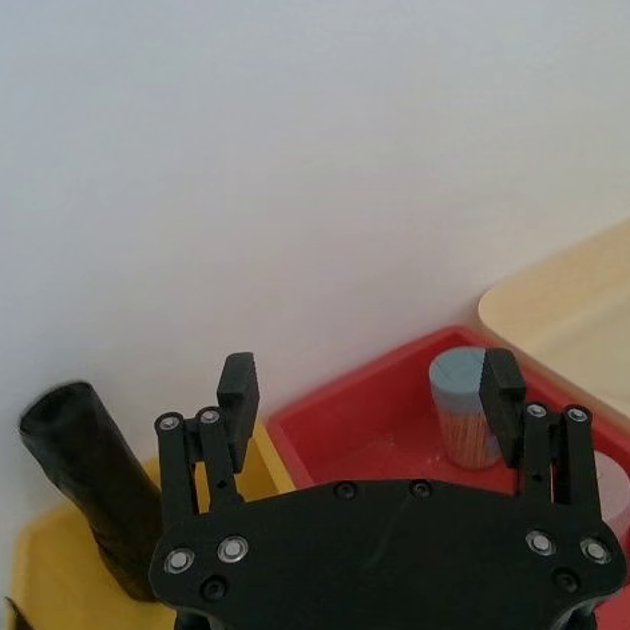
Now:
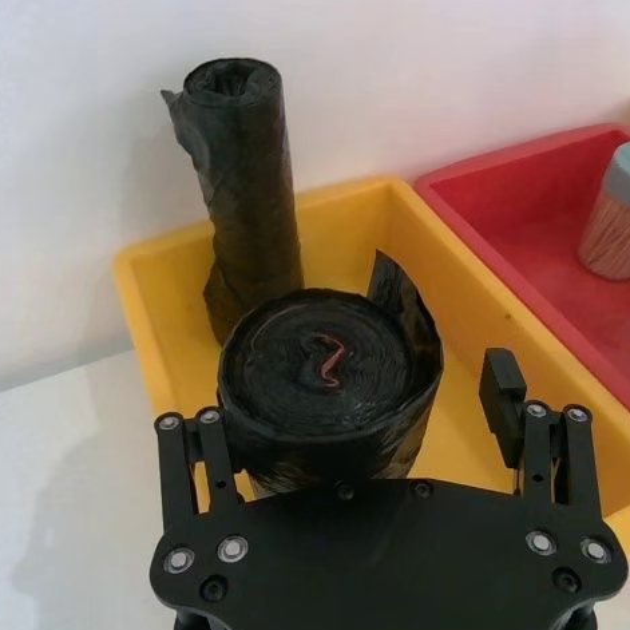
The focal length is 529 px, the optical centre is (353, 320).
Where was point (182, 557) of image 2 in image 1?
on the gripper
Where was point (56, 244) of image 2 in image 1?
out of view
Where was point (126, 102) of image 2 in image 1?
[5, 427]
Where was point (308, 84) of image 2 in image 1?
[148, 378]
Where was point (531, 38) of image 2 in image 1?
[336, 293]
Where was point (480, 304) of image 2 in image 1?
hidden
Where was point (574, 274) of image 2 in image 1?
[441, 469]
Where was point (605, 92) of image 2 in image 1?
[437, 305]
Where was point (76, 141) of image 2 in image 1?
out of view
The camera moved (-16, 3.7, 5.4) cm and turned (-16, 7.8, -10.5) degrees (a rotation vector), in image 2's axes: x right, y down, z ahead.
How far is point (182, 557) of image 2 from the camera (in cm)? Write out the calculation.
In image 1: it moves with the camera, so can't triangulate
Estimated depth: about 10.0 cm
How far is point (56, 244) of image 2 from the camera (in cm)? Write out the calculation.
In image 1: out of view, so can't triangulate
Estimated depth: about 28.0 cm
